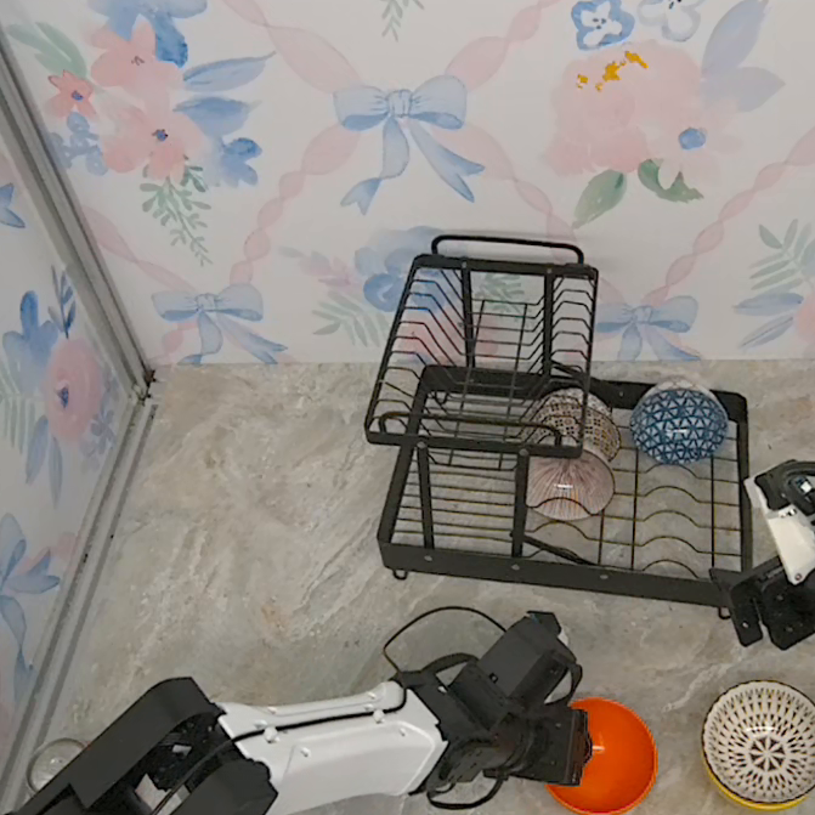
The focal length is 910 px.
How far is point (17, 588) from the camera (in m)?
0.97
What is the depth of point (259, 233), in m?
1.10
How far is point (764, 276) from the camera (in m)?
1.16
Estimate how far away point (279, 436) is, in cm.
116.5
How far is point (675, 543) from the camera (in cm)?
105.3
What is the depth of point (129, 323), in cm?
120.0
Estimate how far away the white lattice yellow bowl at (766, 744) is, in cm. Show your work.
Opposite edges: (766, 678), (766, 809)
Actual size ≈ 11.8 cm
Size in pixels = 809 − 678 = 131 px
Depth = focal length × actual size ÷ size in pixels = 910 × 11.8 ÷ 131 = 82.0 cm
